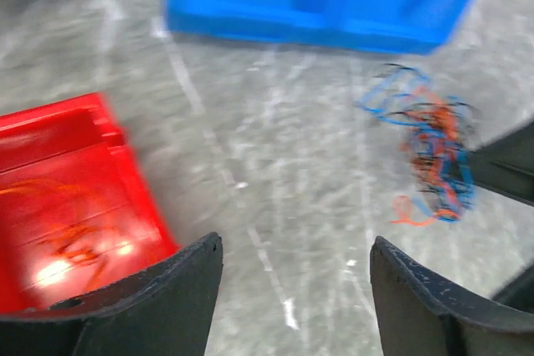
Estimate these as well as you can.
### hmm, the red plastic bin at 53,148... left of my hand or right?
Left

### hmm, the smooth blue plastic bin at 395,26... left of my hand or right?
Right

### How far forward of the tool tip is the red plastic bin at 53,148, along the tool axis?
0.115 metres

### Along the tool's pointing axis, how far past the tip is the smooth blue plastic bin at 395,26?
0.303 metres

